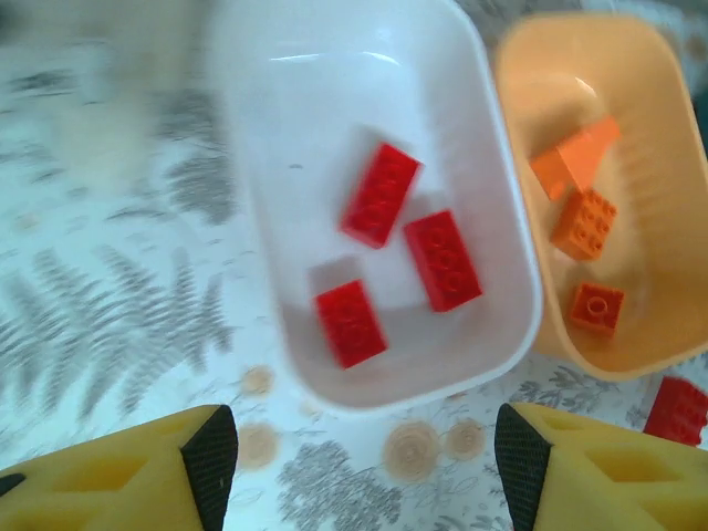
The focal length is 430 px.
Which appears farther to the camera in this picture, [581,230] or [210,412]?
[581,230]

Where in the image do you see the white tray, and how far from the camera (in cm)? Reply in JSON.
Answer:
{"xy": [278, 133], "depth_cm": 28.7}

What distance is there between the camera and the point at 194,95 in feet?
0.908

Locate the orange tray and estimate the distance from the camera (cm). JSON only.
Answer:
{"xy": [653, 221], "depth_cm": 35.0}

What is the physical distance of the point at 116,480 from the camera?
71mm

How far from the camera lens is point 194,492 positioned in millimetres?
73

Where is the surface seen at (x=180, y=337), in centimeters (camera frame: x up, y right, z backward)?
(-4.4, -10.7, -26.1)

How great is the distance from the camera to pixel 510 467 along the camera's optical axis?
0.086 metres

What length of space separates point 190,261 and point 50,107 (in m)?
0.121

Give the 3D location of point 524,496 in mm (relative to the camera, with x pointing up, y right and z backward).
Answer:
(-43, 31, -80)

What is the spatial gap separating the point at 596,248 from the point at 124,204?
1.085 ft

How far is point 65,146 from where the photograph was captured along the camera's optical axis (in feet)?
0.831

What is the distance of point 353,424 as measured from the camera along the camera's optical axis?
0.935 feet

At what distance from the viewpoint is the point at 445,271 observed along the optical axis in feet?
0.948

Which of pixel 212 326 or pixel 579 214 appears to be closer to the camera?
pixel 212 326

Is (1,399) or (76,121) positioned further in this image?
(76,121)

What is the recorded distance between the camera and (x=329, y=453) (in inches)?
10.97

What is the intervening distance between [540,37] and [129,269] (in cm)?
30.8

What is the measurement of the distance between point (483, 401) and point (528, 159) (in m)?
0.191

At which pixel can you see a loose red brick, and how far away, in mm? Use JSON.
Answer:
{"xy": [677, 410], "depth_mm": 341}
